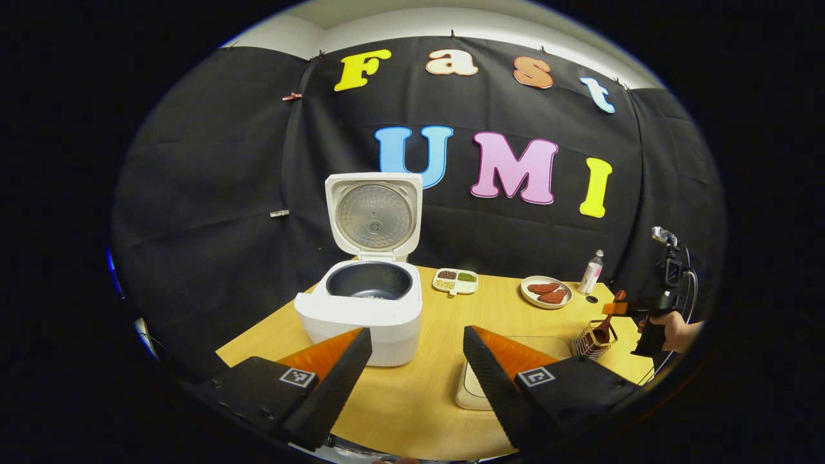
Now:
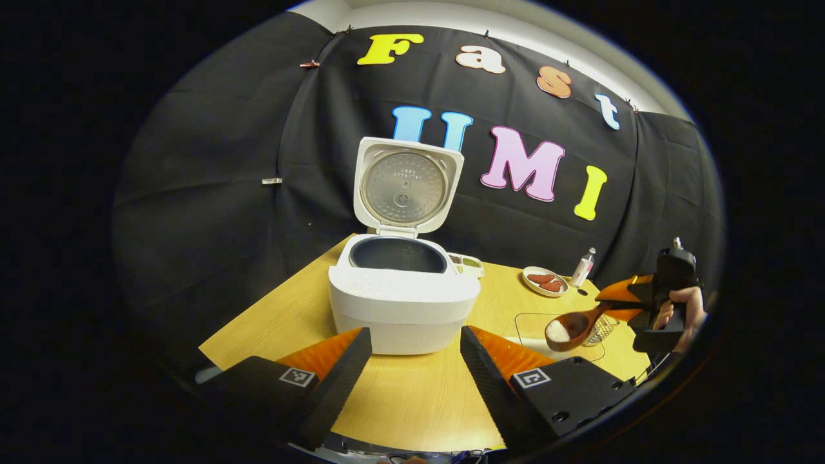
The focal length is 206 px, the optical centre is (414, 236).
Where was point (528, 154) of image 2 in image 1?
[517, 157]
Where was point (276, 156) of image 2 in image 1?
[280, 190]
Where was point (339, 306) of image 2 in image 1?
[308, 328]
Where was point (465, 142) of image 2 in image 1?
[448, 156]
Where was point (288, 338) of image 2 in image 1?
[283, 347]
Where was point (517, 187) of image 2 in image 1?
[510, 193]
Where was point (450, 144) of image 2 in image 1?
[434, 160]
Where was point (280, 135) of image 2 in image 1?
[280, 170]
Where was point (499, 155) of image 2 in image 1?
[486, 163]
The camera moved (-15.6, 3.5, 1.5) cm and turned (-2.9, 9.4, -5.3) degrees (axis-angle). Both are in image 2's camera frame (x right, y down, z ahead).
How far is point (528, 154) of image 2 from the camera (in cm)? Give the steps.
Same point in image 1: (517, 157)
Lens distortion: too large to triangulate
Depth by eye ~ 71.1 cm
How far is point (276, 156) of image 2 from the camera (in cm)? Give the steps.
Same point in image 1: (280, 190)
Lens distortion: too large to triangulate
Depth by eye ~ 69.7 cm
